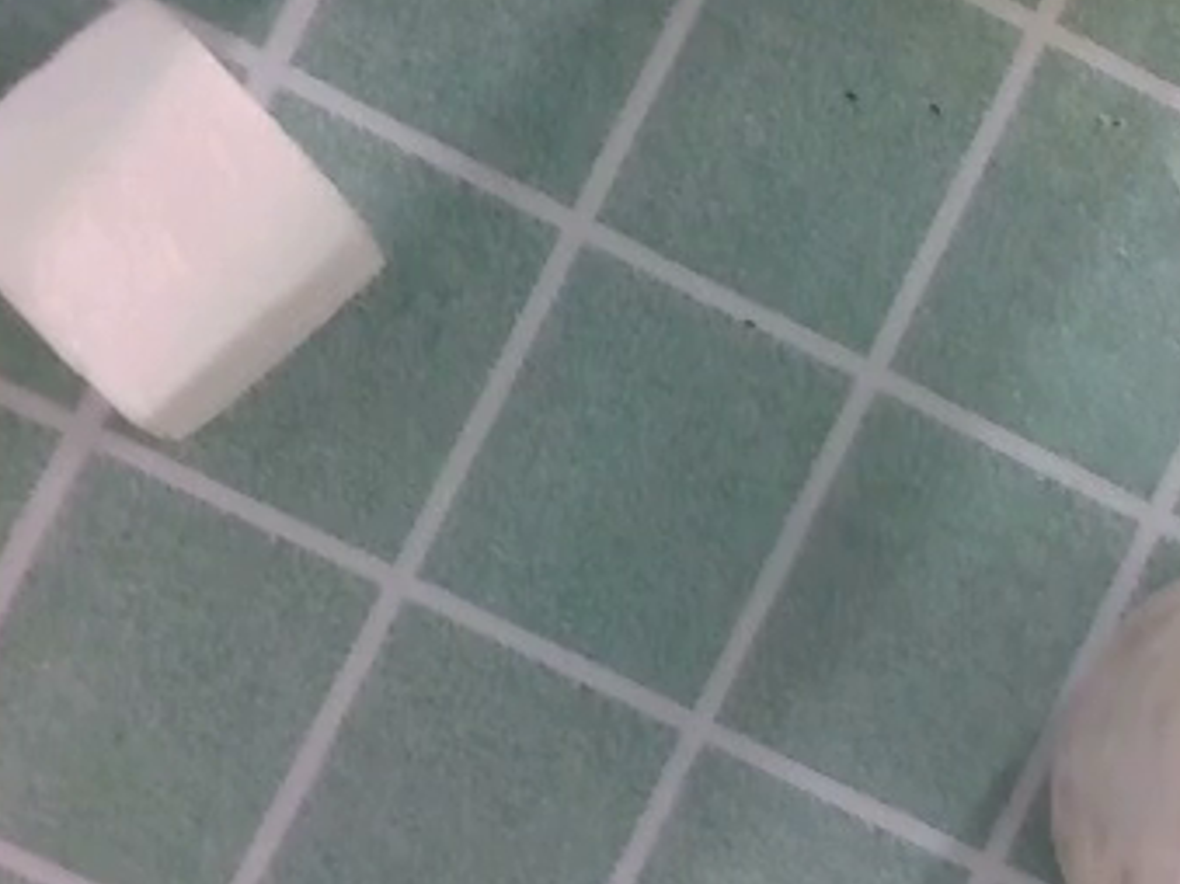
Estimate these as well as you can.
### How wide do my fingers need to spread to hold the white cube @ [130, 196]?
40 mm

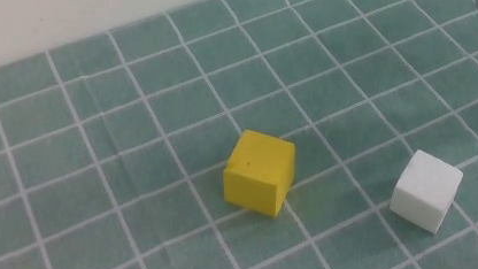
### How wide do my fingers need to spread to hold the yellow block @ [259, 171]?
43 mm

